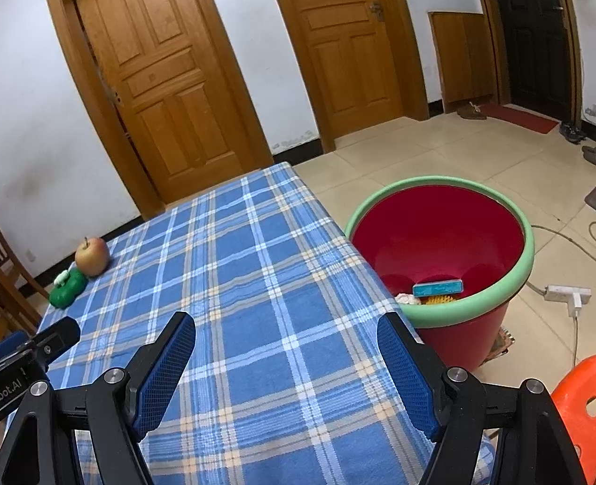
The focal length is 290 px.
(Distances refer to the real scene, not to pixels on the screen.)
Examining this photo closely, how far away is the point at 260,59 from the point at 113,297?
165.5 centimetres

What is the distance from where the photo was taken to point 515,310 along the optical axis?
2.264ft

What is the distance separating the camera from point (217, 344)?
25.6 centimetres

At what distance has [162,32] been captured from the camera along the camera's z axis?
54.76 inches

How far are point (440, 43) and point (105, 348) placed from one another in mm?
2610

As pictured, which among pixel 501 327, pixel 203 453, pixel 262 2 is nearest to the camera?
pixel 203 453

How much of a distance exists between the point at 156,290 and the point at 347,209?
1.140 m

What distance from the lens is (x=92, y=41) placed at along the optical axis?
125.4cm

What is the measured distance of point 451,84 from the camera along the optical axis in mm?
1937

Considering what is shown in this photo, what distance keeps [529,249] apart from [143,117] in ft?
7.114

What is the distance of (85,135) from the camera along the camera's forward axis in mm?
1378

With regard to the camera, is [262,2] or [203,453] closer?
[203,453]

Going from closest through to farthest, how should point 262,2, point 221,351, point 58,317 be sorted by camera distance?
1. point 221,351
2. point 58,317
3. point 262,2

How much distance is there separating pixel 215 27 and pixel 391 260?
167.3 cm

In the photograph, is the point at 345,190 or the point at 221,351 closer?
the point at 221,351

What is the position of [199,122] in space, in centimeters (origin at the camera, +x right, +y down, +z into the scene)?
(-67.8, -83.5, 182.1)

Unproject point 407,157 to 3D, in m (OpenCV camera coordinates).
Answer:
(0.667, -0.511, 1.629)

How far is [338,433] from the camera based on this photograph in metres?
0.166

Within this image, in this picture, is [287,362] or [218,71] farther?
[218,71]

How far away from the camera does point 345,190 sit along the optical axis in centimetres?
151.9

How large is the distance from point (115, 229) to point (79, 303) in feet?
5.565

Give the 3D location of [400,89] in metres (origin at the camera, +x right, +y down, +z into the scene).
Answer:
(0.865, -1.266, 2.075)

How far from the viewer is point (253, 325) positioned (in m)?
0.264
